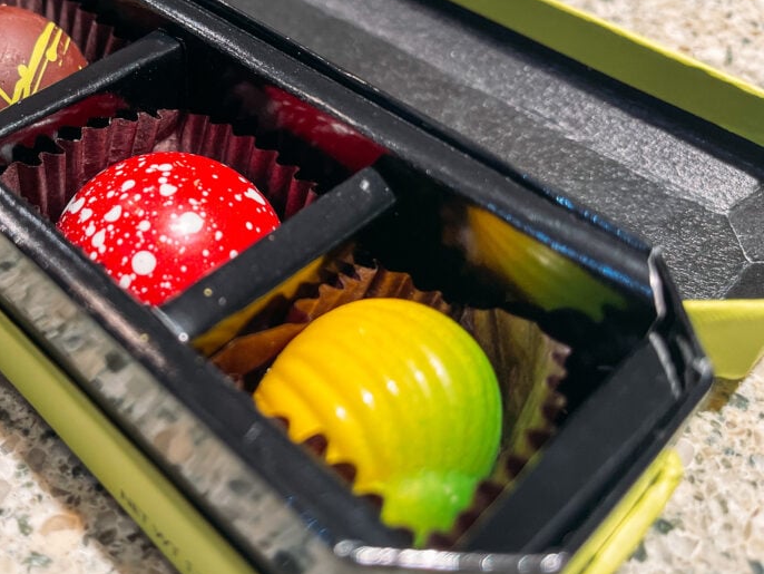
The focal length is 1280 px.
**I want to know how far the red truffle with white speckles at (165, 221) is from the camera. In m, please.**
0.179 metres

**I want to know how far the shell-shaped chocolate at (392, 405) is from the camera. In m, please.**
0.159 metres

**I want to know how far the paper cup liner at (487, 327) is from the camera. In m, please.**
0.177 metres

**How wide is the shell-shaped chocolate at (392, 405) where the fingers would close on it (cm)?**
2.9 centimetres

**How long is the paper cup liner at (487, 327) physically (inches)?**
1.7 inches

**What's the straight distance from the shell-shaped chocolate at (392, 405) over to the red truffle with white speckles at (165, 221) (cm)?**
4.2 centimetres

